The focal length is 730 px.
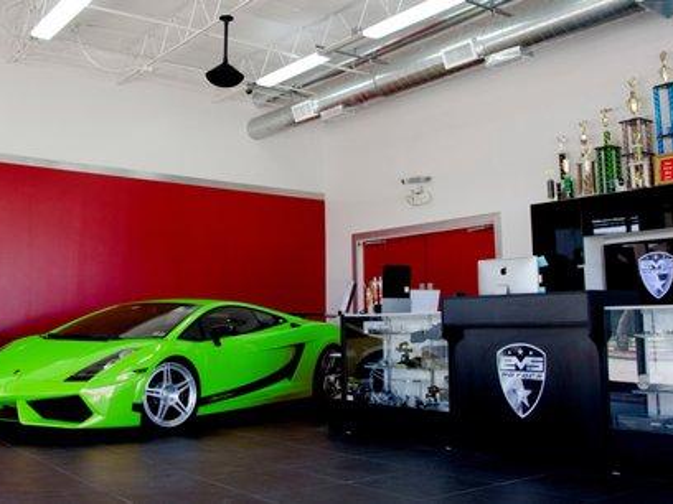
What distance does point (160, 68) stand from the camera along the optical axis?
857 cm

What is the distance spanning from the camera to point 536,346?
13.5 feet

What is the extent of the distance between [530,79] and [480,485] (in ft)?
18.0

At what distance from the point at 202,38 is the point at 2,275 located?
329cm

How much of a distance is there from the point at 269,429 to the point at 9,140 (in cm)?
447

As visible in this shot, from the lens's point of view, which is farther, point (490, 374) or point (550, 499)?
point (490, 374)

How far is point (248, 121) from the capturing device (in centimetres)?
960

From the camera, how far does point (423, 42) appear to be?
7.84 meters

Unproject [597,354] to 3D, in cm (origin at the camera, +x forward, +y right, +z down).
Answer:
(389, 137, 54)

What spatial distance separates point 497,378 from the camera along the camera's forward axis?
4.30m

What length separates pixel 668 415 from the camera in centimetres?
386

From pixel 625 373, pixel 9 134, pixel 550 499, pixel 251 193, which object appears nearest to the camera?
pixel 550 499

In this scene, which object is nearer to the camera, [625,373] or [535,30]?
[625,373]

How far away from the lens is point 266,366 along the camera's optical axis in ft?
19.4

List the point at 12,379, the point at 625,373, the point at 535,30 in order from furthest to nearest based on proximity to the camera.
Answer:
the point at 535,30, the point at 12,379, the point at 625,373

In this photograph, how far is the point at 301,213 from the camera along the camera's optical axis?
10.0 meters

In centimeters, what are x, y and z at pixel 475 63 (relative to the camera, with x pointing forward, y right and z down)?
(660, 124, -169)

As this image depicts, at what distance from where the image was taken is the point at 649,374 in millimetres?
3914

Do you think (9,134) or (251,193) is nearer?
(9,134)

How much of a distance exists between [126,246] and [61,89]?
188cm

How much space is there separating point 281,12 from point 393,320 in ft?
12.2

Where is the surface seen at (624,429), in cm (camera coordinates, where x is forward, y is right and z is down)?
(382, 148, 91)

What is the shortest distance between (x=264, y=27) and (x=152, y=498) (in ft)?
18.6
